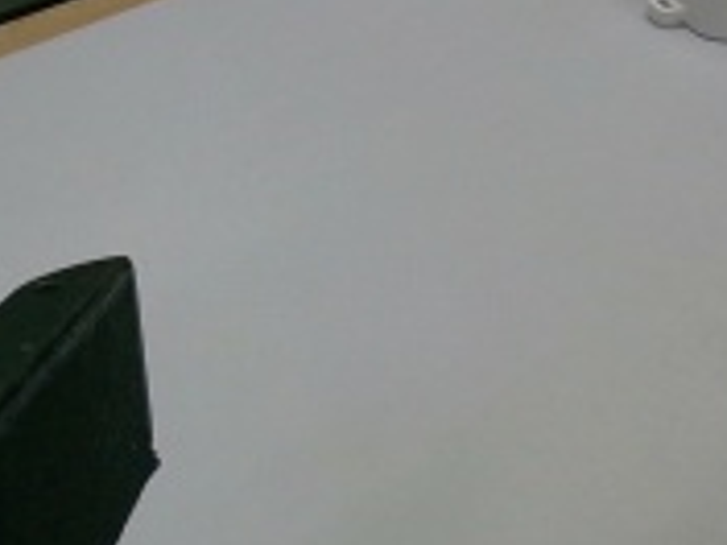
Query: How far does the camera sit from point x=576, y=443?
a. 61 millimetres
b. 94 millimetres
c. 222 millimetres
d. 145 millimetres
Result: c
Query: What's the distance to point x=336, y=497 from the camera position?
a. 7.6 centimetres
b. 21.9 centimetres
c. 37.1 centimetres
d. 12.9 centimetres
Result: b
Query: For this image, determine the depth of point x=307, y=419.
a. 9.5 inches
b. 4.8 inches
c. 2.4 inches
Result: a
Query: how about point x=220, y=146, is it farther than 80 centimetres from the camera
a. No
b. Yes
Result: a
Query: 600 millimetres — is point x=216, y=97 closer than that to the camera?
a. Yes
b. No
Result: a
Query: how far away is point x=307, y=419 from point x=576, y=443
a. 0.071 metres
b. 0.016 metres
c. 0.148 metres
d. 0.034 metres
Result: a
